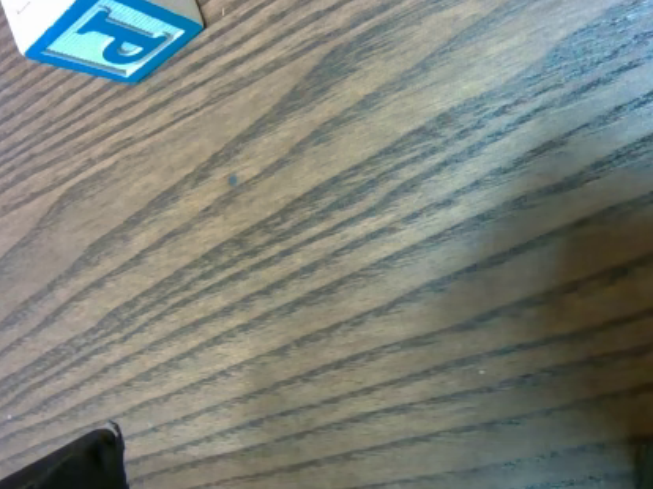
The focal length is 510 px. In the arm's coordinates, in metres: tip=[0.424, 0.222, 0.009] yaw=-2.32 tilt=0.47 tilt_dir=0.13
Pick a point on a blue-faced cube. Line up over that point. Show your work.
Blue-faced cube: pixel (101, 32)
Spot straight below the gripper: (432, 414)
Gap right in the image ≈ -0.074 m
Gap up in the image ≈ 0.085 m
Image right, in the arm's axes = (cos(yaw), sin(yaw)) = (cos(-2.32), sin(-2.32)) = (-0.681, -0.732)
Image up, in the arm's axes = (-sin(yaw), cos(yaw)) = (0.732, -0.681)
Move = gap right × image right + gap up × image up = -0.074 × (-0.681, -0.732) + 0.085 × (0.732, -0.681) = (0.113, -0.004) m
New position = tip + move = (0.424, 0.222) + (0.113, -0.004) = (0.537, 0.218) m
Length of the move = √(0.113² + (-0.004)²) = 0.113 m
Already lined up (within 0.02 m)? 0.113 ≥ 0.02, so no
